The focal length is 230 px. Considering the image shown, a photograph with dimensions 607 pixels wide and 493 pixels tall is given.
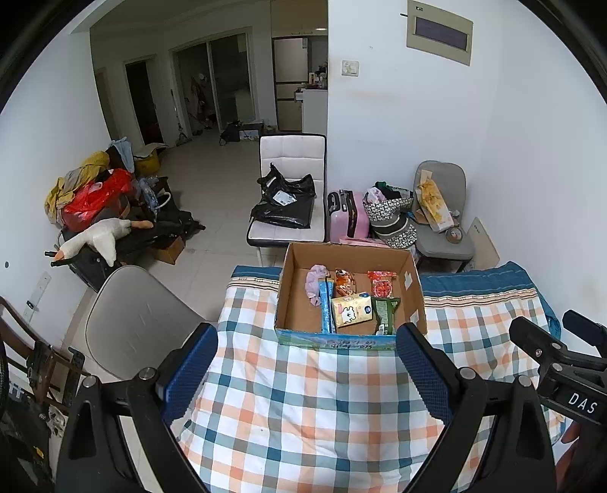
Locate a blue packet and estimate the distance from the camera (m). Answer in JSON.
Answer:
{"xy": [326, 307], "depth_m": 0.547}

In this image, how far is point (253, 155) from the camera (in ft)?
9.61

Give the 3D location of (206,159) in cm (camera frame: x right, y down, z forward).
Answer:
(-144.2, -140.1, 292.7)

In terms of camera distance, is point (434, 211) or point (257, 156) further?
point (257, 156)

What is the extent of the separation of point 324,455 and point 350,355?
0.797 ft

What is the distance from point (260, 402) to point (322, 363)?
16.4 cm

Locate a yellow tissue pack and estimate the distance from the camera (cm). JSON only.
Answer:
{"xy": [351, 309], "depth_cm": 52.8}

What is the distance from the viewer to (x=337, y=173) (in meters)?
1.34

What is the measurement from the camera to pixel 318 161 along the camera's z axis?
1.27 m

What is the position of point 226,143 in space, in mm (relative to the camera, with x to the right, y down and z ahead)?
(-1305, -1860, 3335)

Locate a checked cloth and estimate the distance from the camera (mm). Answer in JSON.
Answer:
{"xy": [304, 410], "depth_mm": 413}

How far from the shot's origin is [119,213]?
1279 millimetres

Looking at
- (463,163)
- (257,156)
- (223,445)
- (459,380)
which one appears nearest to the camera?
(459,380)

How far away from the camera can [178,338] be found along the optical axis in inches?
30.20

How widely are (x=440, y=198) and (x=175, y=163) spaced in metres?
3.49

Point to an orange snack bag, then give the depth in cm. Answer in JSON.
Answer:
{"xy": [345, 283], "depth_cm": 59.5}

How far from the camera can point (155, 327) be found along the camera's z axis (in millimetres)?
663

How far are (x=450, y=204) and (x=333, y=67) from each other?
1053 millimetres

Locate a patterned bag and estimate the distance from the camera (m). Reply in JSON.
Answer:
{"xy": [391, 216], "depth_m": 1.157}

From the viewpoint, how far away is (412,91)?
2.943ft

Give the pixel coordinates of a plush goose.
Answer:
(95, 239)

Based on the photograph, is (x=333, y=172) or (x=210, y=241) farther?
(x=210, y=241)

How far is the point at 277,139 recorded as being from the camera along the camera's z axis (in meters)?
1.20
